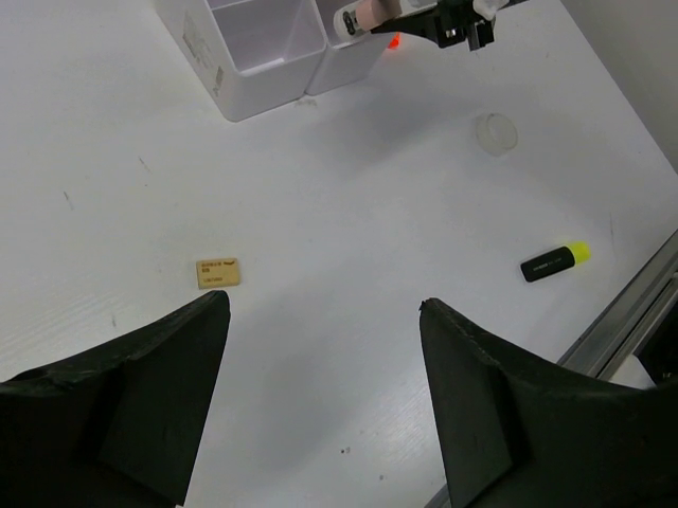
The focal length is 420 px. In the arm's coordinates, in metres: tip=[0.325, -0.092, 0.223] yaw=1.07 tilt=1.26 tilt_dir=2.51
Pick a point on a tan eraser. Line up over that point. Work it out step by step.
Tan eraser: pixel (215, 272)
Going straight down, the gripper lands at: (235, 362)
Gap right in the image ≈ -0.024 m
Gap up in the image ≈ 0.069 m
Image right, in the arm's axes = (cos(yaw), sin(yaw)) = (cos(1.07), sin(1.07)) = (0.480, 0.877)
Image up, in the arm's axes = (-sin(yaw), cos(yaw)) = (-0.877, 0.480)
Move = gap right × image right + gap up × image up = -0.024 × (0.480, 0.877) + 0.069 × (-0.877, 0.480) = (-0.072, 0.012) m
Goal = tip + move = (0.325, -0.092) + (-0.072, 0.012) = (0.253, -0.080) m
Length of the move = √((-0.072)² + 0.012²) = 0.073 m
Lined up before moving (within 0.02 m)? 0.073 ≥ 0.02, so no
